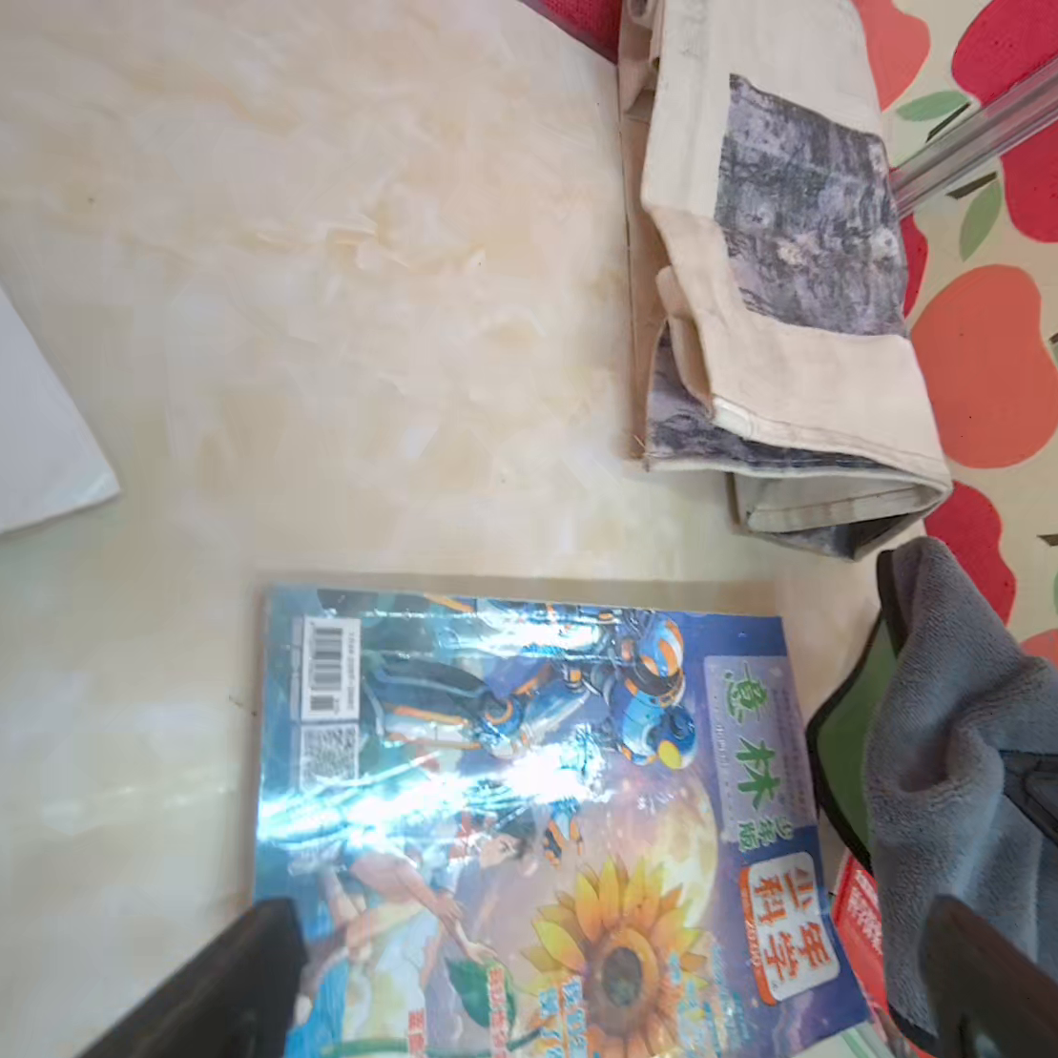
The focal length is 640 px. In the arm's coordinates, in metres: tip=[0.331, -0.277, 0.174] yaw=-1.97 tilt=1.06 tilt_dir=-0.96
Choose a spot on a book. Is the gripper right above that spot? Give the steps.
Book: at (536, 840)
Going straight down, the gripper lands at: (285, 874)
Error right in the image ≈ 0.086 m
Error up in the image ≈ 0.008 m
Image right, in the arm's axes = (cos(yaw), sin(yaw)) = (cos(-1.97), sin(-1.97)) = (-0.389, -0.921)
Image up, in the arm's axes = (-sin(yaw), cos(yaw)) = (0.921, -0.389)
Move = error right × image right + error up × image up = 0.086 × (-0.389, -0.921) + 0.008 × (0.921, -0.389) = (-0.026, -0.082) m
New position = tip + move = (0.331, -0.277) + (-0.026, -0.082) = (0.305, -0.359) m
Length of the move = √((-0.026)² + (-0.082)²) = 0.086 m
Lined up (within 0.02 m)? 0.086 ≥ 0.02, so no
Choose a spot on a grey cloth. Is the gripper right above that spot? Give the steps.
Grey cloth: at (975, 701)
Going straight down, the gripper lands at: (285, 874)
Error right in the image ≈ 0.237 m
Error up in the image ≈ 0.060 m
Image right, in the arm's axes = (cos(yaw), sin(yaw)) = (cos(-1.97), sin(-1.97)) = (-0.389, -0.921)
Image up, in the arm's axes = (-sin(yaw), cos(yaw)) = (0.921, -0.389)
Move = error right × image right + error up × image up = 0.237 × (-0.389, -0.921) + 0.060 × (0.921, -0.389) = (-0.037, -0.242) m
New position = tip + move = (0.331, -0.277) + (-0.037, -0.242) = (0.294, -0.519) m
Length of the move = √((-0.037)² + (-0.242)²) = 0.245 m
Lined up (within 0.02 m)? 0.245 ≥ 0.02, so no
